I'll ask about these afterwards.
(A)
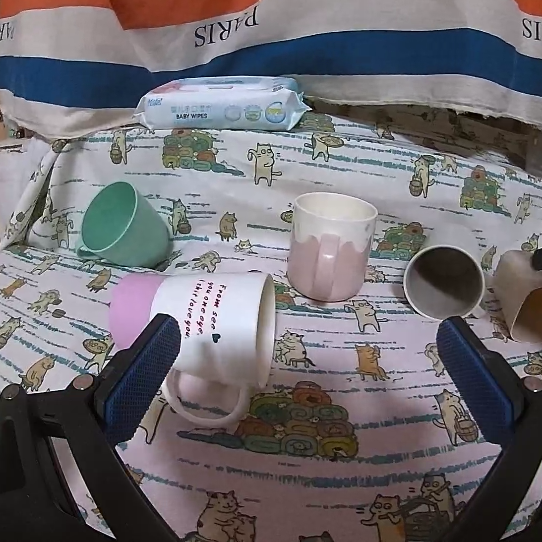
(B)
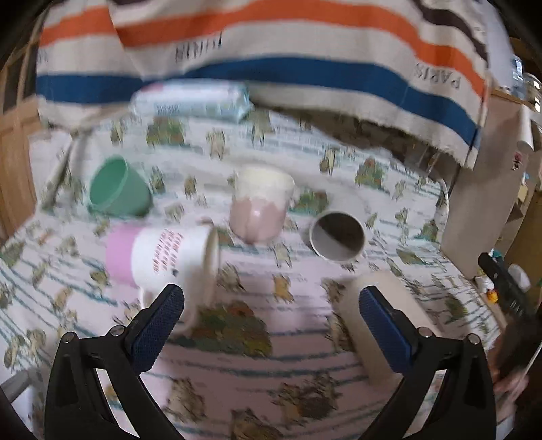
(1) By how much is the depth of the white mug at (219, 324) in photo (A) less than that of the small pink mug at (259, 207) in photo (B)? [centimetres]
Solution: 9.9 cm
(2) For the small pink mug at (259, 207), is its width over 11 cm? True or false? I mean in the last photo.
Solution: False
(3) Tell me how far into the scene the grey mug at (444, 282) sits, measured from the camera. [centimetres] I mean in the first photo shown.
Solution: Around 34.0 cm
